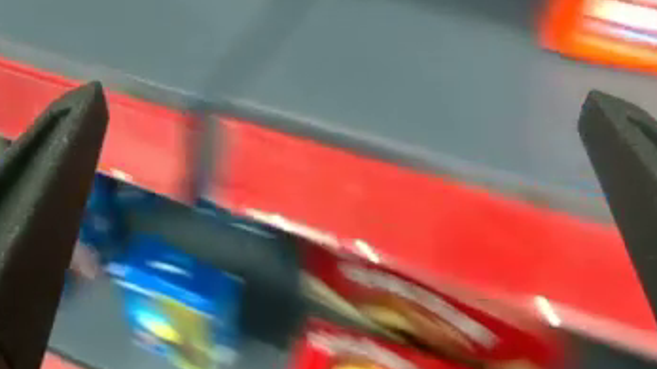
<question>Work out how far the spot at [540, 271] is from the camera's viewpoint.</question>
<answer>Roughly 26.3cm from the viewpoint.</answer>
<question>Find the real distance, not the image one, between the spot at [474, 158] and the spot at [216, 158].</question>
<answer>11.7cm</answer>
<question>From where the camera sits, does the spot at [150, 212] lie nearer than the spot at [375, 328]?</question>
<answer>No</answer>
